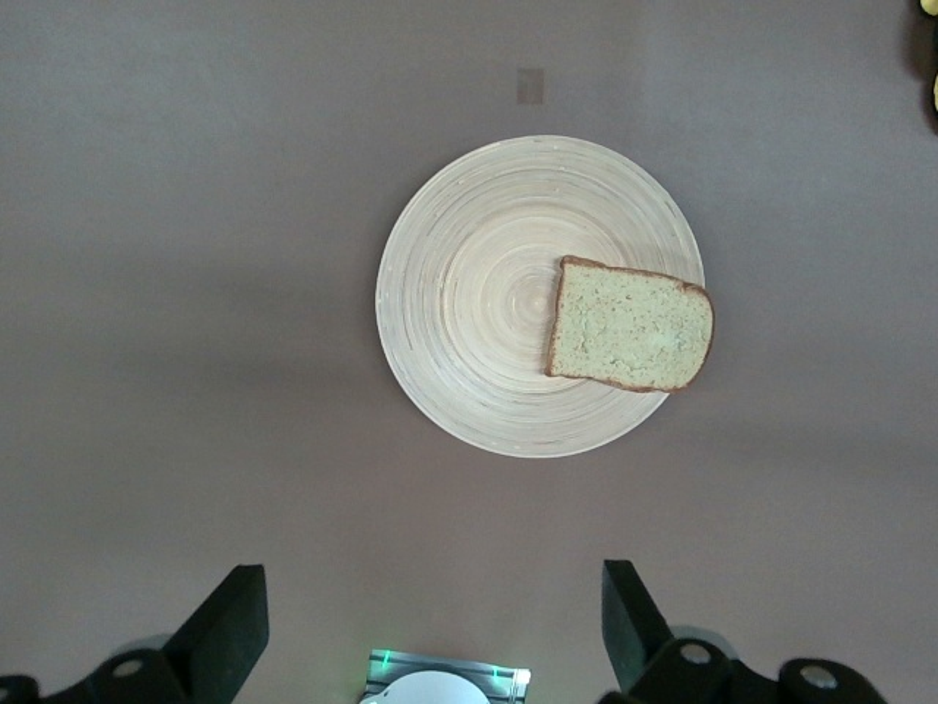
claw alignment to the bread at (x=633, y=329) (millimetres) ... right 156 and up 58
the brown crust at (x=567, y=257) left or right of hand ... right
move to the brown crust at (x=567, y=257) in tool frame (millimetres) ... right 97, up 124 and forward 375
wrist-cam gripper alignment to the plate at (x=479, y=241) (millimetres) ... right 16 and up 139
